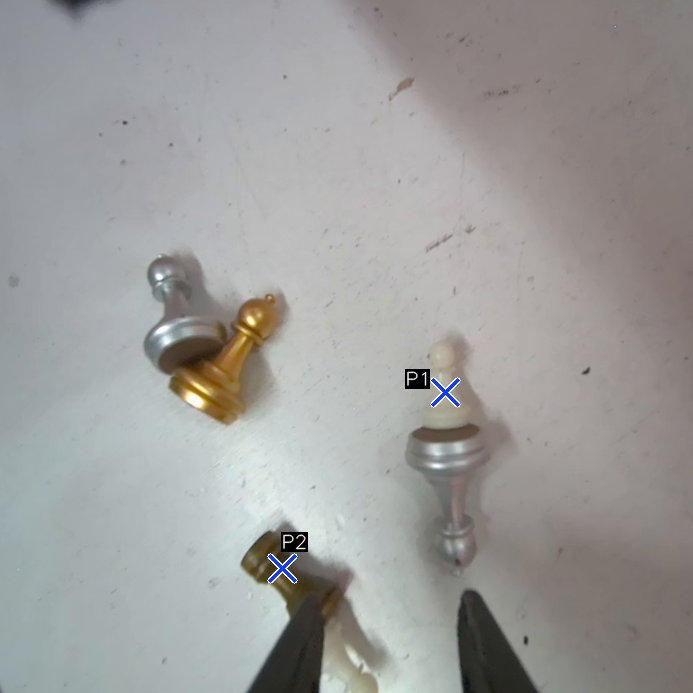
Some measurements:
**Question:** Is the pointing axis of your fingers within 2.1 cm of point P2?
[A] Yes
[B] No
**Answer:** B

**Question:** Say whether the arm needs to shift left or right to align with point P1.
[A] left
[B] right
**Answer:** B

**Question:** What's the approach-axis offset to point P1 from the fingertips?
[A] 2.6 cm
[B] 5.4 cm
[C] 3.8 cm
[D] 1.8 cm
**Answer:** B

